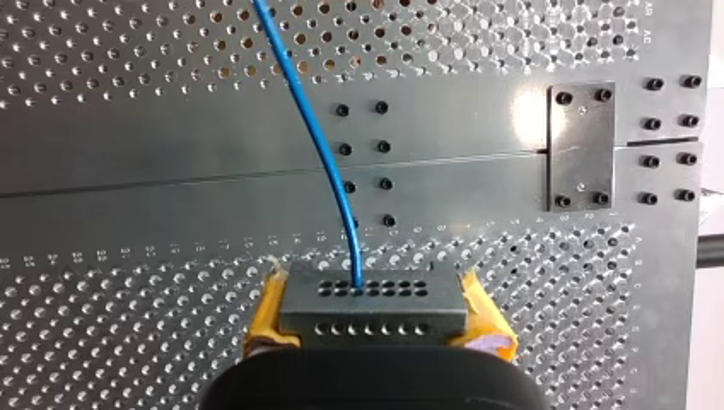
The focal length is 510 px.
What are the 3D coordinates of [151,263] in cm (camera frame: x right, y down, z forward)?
(-17.5, 3.7, 42.4)

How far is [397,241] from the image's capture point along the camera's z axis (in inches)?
16.68

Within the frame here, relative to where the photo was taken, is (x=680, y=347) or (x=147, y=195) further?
(x=680, y=347)

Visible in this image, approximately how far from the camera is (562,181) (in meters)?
0.411

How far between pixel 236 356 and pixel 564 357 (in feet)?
0.937

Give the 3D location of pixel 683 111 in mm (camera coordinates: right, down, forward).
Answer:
(251, -84, 405)

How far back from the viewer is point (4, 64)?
386 mm

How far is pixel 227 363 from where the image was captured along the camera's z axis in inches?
17.52

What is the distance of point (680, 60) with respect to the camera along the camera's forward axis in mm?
396

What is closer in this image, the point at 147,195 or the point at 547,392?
the point at 147,195

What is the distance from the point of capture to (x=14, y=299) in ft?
1.404

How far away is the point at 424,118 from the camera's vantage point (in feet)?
1.317

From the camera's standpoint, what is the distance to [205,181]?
40.9cm

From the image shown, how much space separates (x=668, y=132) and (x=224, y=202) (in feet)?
1.171

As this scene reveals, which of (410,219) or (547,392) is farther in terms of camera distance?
(547,392)

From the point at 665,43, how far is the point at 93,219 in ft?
1.531

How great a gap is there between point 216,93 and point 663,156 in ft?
1.166

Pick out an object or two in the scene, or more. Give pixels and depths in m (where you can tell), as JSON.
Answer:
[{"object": "perforated tabletop", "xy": [128, 359], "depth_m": 0.442}, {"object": "grey connector", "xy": [376, 296]}, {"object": "blue cable", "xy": [323, 146]}]
